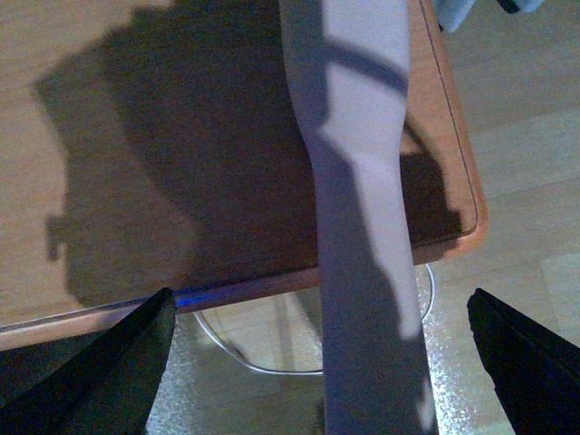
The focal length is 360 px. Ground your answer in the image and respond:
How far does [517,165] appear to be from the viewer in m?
0.72

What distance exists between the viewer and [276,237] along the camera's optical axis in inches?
6.17

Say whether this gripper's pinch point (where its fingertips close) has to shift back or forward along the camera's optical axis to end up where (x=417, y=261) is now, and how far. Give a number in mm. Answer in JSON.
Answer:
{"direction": "forward", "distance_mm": 53}

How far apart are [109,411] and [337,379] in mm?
56

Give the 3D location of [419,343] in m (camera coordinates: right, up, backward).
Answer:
(0.037, -0.035, -0.102)

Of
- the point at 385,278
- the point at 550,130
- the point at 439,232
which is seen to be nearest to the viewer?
the point at 385,278

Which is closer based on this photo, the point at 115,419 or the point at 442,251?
the point at 115,419

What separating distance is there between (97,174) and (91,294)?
55 millimetres

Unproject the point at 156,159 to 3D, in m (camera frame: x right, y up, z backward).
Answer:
(-0.061, 0.028, -0.164)

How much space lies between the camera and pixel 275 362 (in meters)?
0.68

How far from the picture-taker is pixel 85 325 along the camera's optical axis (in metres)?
0.16

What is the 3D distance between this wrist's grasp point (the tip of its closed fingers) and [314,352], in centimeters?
62.2

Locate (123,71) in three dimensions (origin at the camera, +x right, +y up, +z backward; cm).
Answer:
(-7.9, 7.1, -16.9)

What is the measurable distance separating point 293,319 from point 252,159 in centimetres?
56.6

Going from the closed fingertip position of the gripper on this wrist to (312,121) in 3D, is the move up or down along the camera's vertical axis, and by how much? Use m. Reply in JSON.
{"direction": "up", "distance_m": 0.055}

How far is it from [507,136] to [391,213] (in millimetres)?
769

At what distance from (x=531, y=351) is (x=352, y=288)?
0.141ft

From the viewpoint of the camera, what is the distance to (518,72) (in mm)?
752

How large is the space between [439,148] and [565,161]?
2.451 feet

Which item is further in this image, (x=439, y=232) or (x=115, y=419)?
(x=439, y=232)

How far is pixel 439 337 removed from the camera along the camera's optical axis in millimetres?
681

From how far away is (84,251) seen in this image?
16.4 centimetres

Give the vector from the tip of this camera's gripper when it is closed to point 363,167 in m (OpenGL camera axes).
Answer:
(0.015, 0.039, -0.010)

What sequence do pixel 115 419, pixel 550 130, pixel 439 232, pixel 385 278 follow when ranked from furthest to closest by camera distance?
pixel 550 130, pixel 439 232, pixel 385 278, pixel 115 419

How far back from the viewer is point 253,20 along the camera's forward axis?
166 millimetres

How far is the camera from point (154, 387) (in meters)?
0.09

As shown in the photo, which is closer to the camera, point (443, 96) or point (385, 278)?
point (385, 278)
